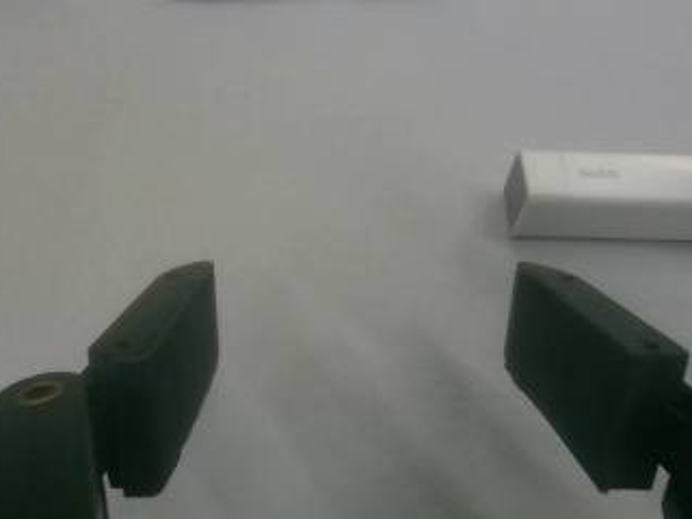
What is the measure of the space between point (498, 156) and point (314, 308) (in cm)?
8.6

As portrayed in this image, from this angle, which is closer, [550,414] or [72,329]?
[550,414]

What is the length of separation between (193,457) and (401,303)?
0.220 ft

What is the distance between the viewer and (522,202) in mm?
136

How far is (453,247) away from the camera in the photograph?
145mm

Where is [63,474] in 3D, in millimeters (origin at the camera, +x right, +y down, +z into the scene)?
(-30, 23, 48)

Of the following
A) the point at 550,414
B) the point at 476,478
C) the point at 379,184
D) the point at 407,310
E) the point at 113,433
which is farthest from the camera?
the point at 379,184

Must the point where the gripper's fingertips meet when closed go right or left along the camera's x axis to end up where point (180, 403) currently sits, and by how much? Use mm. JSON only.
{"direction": "left", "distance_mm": 29}

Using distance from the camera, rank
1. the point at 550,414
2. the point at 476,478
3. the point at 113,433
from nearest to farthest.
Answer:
the point at 113,433 < the point at 550,414 < the point at 476,478

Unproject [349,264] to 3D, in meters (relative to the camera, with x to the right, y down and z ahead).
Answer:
(0.001, 0.002, 0.141)

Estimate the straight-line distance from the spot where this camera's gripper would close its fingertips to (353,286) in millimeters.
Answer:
25

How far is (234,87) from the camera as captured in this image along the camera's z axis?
0.184 meters

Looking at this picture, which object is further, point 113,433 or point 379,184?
point 379,184

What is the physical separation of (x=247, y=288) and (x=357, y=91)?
9.4 centimetres

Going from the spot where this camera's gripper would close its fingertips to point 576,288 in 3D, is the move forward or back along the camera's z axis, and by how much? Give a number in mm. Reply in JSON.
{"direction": "back", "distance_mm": 27}

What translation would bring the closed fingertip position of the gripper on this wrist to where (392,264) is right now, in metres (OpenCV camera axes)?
(0.011, -0.005, 0.029)

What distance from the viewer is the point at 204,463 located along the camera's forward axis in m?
0.110

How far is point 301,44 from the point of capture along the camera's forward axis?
0.657ft

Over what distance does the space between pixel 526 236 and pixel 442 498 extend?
80mm

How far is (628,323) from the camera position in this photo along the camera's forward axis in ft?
0.248

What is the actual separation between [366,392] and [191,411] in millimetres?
54

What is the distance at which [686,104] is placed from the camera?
0.182 meters

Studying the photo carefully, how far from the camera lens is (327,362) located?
12.5 cm

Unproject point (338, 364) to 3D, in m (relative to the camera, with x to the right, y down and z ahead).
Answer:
(-0.002, 0.028, 0.125)

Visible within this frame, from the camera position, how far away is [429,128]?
174 millimetres

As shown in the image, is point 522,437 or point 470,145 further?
point 470,145

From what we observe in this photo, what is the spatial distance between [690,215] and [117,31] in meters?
0.228
